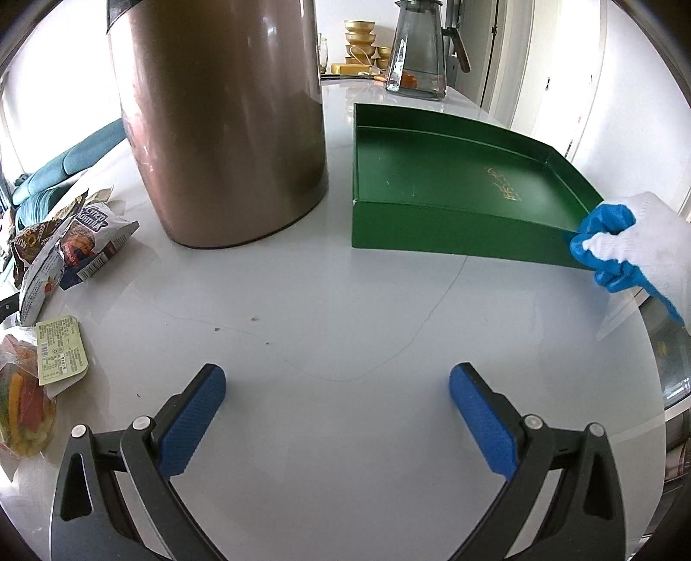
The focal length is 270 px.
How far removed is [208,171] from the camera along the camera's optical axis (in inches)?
4.65

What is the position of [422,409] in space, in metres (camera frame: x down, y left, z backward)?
(0.055, -0.038, -0.105)

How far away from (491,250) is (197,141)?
186mm

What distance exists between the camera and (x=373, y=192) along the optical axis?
0.629ft

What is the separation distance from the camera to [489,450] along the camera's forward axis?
6.5cm

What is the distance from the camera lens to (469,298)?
0.460ft

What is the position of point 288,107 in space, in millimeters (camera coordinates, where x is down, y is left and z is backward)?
(-98, 27, -117)

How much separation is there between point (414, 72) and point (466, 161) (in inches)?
13.25

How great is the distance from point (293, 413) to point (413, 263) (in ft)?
0.35

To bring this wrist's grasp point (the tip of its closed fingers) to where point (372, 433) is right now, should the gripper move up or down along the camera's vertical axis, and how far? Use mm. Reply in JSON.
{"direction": "down", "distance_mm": 26}

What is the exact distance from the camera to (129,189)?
0.23 meters

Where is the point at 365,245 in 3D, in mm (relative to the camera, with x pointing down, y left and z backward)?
(-26, -16, -159)

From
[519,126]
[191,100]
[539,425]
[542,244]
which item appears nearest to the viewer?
[539,425]

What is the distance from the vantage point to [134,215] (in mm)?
192

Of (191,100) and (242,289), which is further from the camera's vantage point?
(242,289)

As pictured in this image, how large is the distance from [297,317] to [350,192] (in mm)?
113

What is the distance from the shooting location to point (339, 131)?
27.7 cm

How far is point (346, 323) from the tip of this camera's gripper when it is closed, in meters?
0.02

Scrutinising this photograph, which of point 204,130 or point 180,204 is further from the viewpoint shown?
point 180,204

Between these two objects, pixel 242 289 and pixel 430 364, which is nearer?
pixel 430 364

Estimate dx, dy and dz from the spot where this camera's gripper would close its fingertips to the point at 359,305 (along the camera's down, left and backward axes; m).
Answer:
(-0.027, -0.010, -0.008)

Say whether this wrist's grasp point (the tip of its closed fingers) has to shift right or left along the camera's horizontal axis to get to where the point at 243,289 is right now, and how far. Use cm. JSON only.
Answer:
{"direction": "left", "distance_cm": 5.4}

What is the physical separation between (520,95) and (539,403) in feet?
7.74

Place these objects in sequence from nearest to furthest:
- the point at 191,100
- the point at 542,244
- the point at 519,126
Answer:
1. the point at 191,100
2. the point at 542,244
3. the point at 519,126

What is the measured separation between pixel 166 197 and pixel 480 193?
9.39 inches

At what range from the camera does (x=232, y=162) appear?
11.9 cm

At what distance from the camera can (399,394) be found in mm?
110
